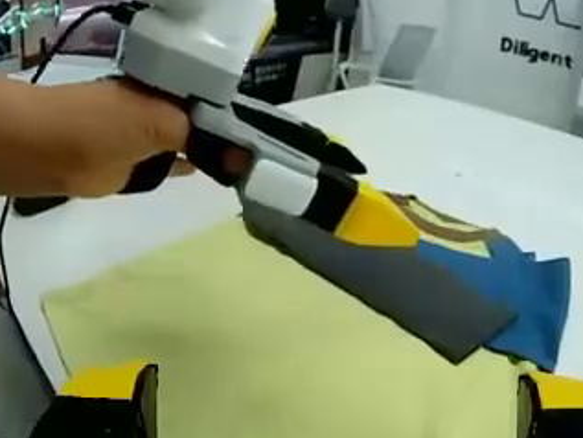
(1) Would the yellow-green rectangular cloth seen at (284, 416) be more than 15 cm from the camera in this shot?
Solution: Yes.
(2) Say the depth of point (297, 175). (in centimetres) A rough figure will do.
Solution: Approx. 18 cm.
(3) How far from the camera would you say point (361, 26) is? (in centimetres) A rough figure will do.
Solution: Approx. 243 cm.
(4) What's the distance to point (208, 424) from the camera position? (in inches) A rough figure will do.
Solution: Approx. 9 in.
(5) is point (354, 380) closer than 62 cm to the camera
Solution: Yes.
